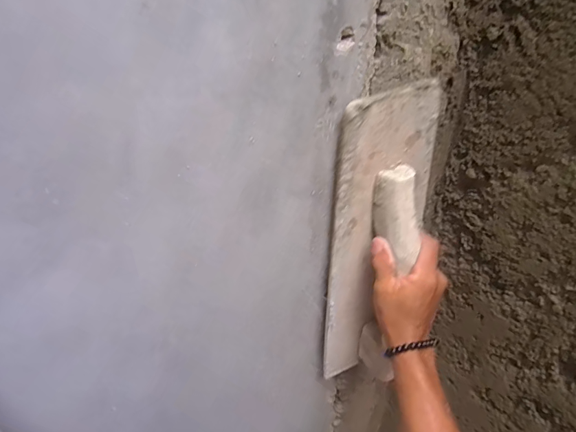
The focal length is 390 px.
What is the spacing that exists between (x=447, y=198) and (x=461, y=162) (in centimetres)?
5.5

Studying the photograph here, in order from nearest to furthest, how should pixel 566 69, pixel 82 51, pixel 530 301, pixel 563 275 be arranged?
pixel 82 51
pixel 566 69
pixel 563 275
pixel 530 301

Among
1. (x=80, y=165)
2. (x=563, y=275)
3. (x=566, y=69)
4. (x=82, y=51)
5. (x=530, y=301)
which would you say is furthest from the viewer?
(x=530, y=301)

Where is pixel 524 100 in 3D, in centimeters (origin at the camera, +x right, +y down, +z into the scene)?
(22.2, -10.8, 36.4)

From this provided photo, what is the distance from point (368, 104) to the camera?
1.163 feet

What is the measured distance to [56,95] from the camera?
0.861ft

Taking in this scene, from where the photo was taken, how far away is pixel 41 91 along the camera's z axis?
25.7 cm

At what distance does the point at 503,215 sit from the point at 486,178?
0.145 feet

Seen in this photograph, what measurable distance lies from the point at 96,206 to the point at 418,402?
0.36 metres

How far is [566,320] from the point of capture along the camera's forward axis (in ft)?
1.34

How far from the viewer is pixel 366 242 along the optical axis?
45.5cm

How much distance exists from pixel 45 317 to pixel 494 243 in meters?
0.47

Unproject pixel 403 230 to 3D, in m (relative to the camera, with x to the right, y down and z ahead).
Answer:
(0.122, 0.015, 0.412)

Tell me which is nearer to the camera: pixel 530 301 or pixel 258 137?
pixel 258 137

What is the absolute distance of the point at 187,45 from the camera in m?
0.28

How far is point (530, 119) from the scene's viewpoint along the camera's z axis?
0.37 metres

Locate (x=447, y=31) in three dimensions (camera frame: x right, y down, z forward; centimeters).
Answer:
(14.8, -17.2, 36.2)

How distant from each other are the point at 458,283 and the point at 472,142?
7.66 inches

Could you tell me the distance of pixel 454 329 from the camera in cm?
55.7

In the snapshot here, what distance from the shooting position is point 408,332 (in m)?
0.42

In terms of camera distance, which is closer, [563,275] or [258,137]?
[258,137]

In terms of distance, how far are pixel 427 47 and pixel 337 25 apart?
0.10 metres

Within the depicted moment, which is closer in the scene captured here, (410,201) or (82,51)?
(82,51)
